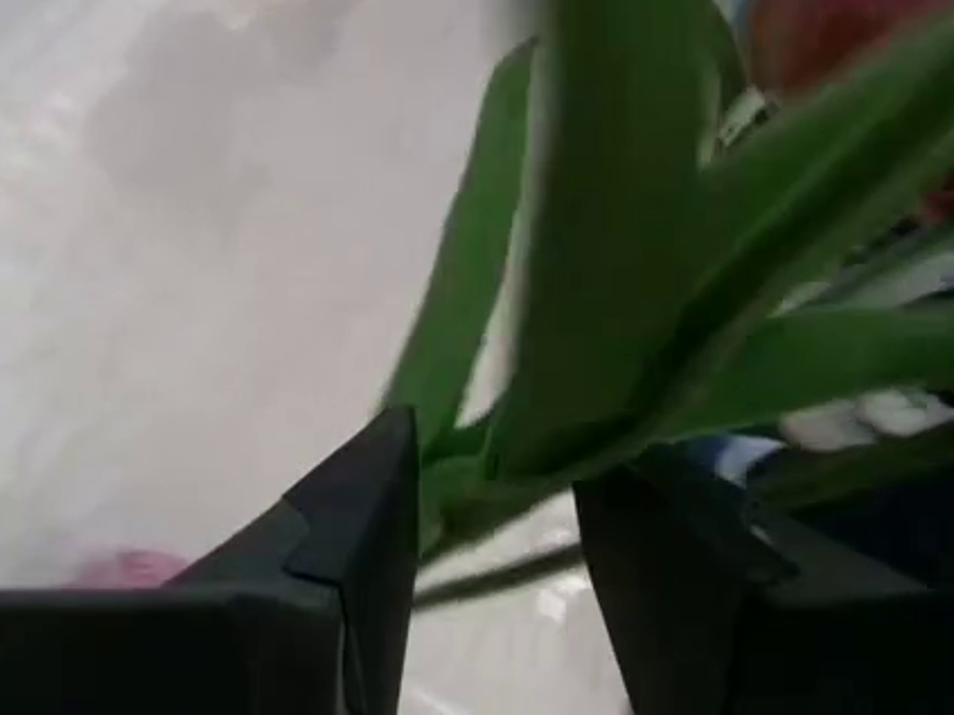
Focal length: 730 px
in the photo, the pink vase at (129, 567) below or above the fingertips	below
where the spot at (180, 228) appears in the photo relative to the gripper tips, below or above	above
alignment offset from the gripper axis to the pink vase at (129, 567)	left 132 millimeters; down 140 millimeters
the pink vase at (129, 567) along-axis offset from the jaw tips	145 millimeters
